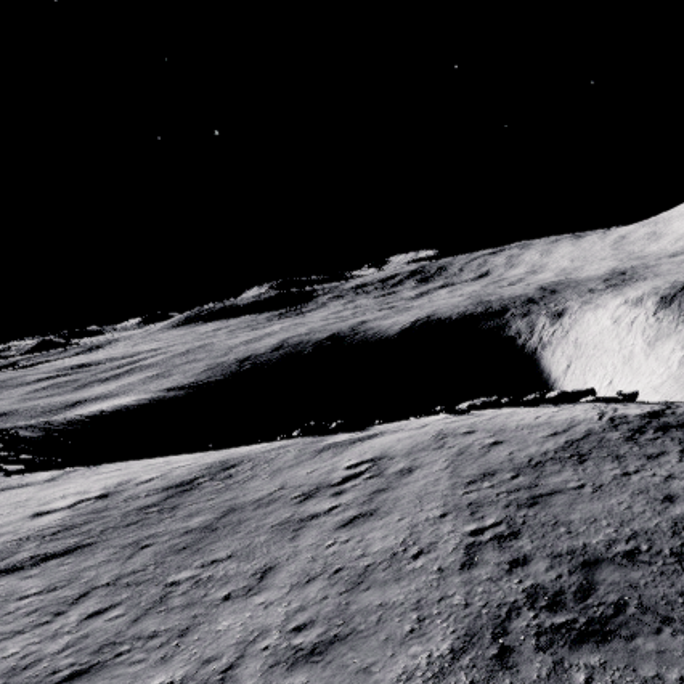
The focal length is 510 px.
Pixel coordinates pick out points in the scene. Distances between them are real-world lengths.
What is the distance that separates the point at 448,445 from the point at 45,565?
440 inches

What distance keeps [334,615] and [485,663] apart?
8.96 feet

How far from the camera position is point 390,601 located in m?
9.28

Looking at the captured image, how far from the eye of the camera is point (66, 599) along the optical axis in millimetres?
11934

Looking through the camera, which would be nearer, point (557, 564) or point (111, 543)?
point (557, 564)

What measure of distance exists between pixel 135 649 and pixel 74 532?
7457 millimetres

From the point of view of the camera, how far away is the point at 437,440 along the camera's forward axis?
16.9m

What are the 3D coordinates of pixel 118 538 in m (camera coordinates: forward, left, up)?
(14.66, 5.84, -5.12)

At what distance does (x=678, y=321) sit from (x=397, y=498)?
70103 mm

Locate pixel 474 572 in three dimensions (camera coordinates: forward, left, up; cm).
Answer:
(957, -244, -411)

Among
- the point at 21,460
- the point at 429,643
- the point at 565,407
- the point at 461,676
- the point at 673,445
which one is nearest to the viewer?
the point at 461,676

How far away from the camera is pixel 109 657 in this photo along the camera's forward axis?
955 centimetres

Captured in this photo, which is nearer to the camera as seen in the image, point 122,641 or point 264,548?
point 122,641

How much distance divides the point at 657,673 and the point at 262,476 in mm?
12274

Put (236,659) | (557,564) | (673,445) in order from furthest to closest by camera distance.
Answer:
(673,445) > (557,564) > (236,659)

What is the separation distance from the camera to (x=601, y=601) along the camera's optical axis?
27.3 ft

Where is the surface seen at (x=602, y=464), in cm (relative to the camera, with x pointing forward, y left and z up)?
(1304, -670, -310)

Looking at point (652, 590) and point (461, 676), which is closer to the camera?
point (461, 676)

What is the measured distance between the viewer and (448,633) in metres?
8.22

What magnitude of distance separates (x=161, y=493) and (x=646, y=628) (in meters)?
14.3

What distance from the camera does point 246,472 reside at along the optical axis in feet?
58.7

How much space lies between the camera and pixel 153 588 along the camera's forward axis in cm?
1155

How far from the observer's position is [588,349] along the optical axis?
7703 centimetres
